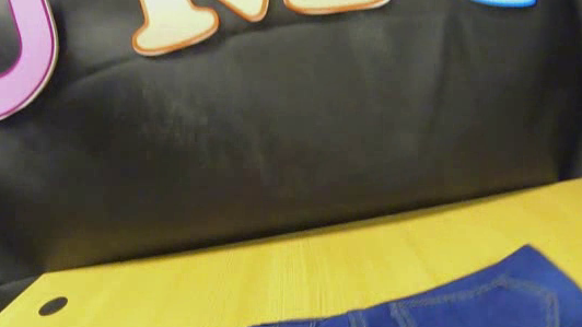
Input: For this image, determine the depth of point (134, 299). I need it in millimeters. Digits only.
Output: 429
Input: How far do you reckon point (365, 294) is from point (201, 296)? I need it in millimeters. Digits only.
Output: 214
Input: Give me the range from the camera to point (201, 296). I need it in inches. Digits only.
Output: 16.4
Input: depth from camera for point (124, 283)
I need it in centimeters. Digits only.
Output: 47.4
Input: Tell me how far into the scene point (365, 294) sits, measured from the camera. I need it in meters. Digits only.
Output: 0.361
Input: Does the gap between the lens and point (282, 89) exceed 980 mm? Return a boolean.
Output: False
